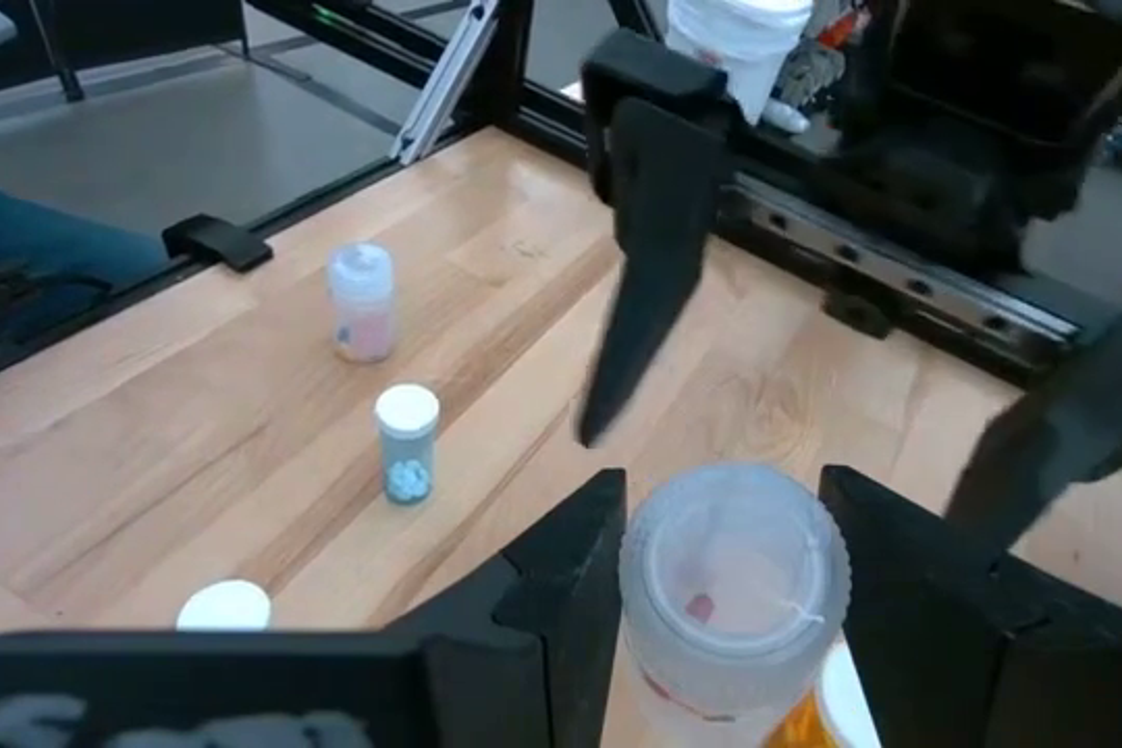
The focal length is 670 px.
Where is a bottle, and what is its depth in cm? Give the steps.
Position in the image: (358, 262)
Edges: (361, 244), (361, 362)
Size in the image = 362 - 244 = 118 px
True size ≈ 6.6 cm
Depth = focal length · true size / size in the image = 670 · 6.6 / 118 = 37.5 cm
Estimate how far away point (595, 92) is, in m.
0.172
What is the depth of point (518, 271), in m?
0.470
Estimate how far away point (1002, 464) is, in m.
0.152
